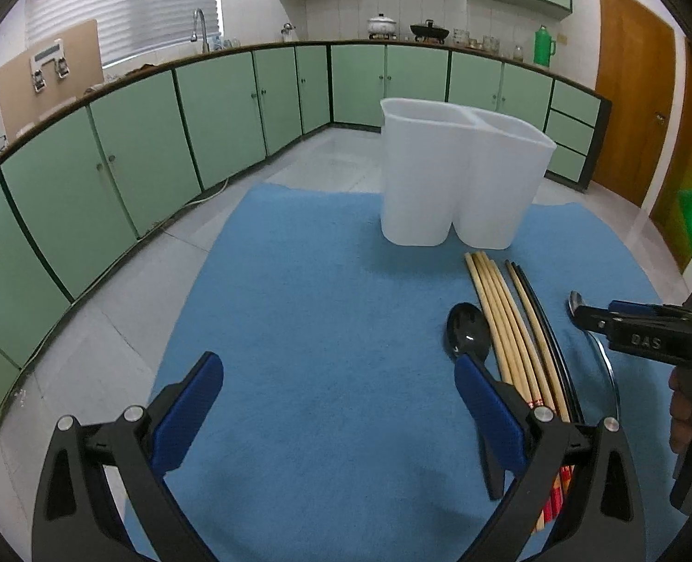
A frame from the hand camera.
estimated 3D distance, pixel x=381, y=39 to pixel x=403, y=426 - 2467 millimeters.
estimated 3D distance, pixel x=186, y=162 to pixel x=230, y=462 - 1358 millimeters.
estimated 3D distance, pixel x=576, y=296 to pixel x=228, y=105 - 1536 millimeters.
